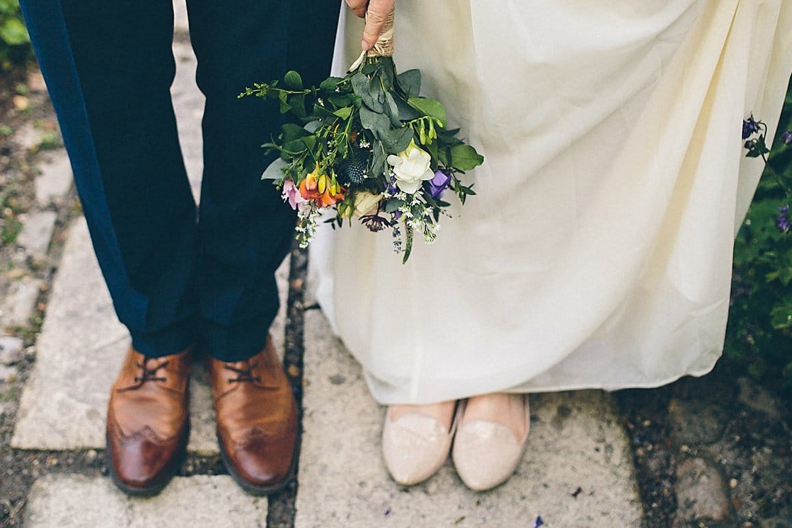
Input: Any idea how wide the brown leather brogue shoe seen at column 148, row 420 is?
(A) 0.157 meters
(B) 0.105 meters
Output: (B) 0.105 meters
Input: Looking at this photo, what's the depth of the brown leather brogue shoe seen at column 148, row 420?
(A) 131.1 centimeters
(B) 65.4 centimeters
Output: (A) 131.1 centimeters
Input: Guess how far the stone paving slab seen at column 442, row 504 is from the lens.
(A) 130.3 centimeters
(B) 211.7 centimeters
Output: (A) 130.3 centimeters
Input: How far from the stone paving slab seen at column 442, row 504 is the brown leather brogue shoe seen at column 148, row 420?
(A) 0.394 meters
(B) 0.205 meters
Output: (A) 0.394 meters
